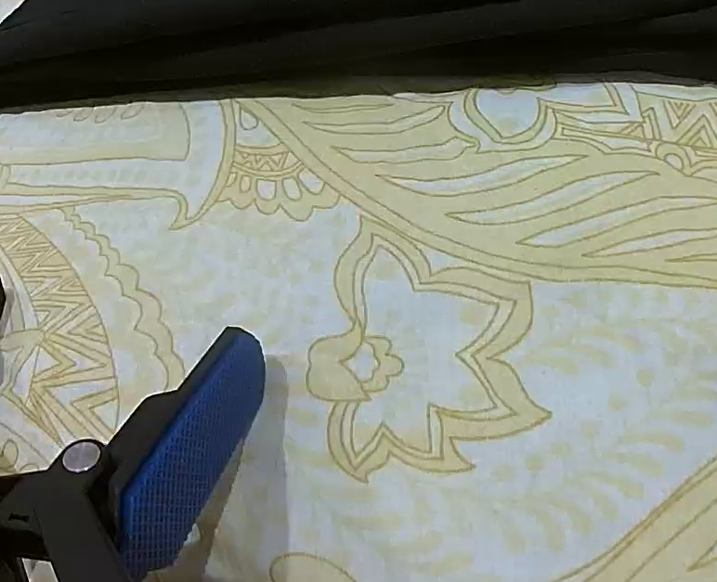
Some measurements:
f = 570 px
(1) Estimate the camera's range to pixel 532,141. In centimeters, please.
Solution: 13.8 cm
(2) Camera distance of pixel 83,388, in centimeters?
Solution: 12.5 cm
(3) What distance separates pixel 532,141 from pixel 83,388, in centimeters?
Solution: 12.8 cm
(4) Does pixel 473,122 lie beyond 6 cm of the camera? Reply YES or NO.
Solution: YES
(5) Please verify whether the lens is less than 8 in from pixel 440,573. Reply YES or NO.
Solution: YES
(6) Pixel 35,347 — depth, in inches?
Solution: 5.3 in
